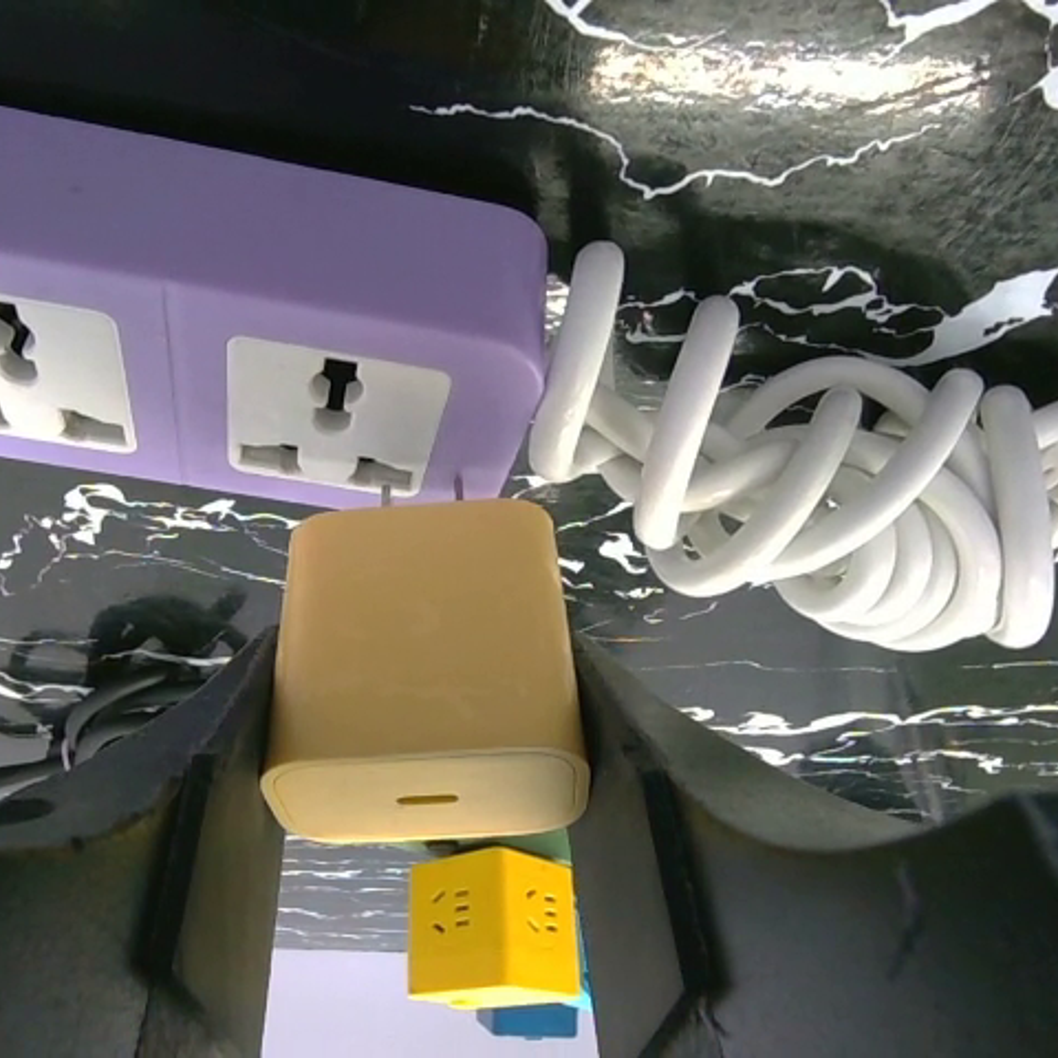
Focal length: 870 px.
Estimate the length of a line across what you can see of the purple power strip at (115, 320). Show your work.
Physical span ≈ 5.9 cm
Edge pixels: (90, 469), (148, 137)
Span in pixels = √((148 - 90)² + (469 - 137)²) = 337 px
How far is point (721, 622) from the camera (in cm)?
27.4
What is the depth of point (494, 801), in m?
0.12
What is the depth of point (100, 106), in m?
0.13
